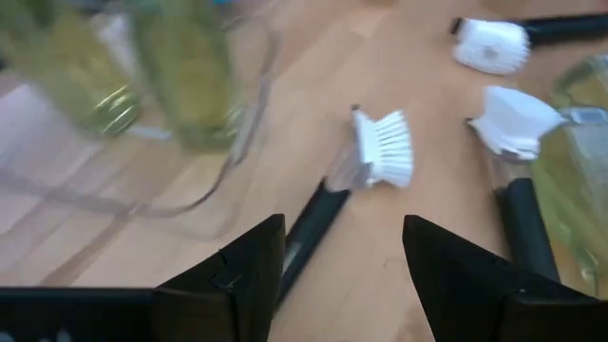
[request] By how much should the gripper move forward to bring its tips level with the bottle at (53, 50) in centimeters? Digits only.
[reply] 16.3
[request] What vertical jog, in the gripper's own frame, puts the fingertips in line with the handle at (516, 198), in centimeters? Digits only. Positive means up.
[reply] -6.0
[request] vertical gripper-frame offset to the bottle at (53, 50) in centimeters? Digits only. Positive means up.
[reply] 6.5
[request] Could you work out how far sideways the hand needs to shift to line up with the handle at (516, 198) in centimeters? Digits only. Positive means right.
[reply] 18.1
